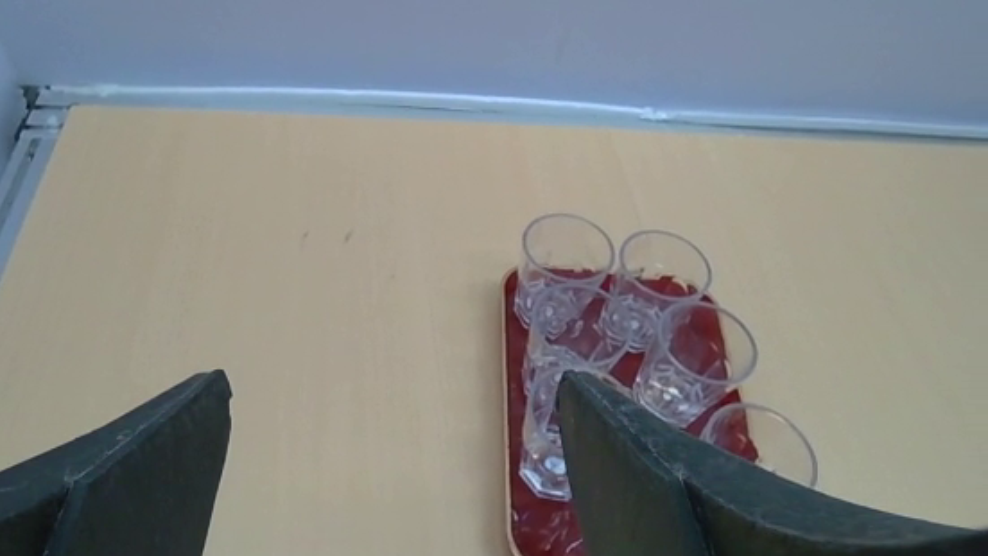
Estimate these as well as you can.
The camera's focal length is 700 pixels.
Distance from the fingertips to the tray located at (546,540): 0.299 m.
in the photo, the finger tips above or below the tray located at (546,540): Above.
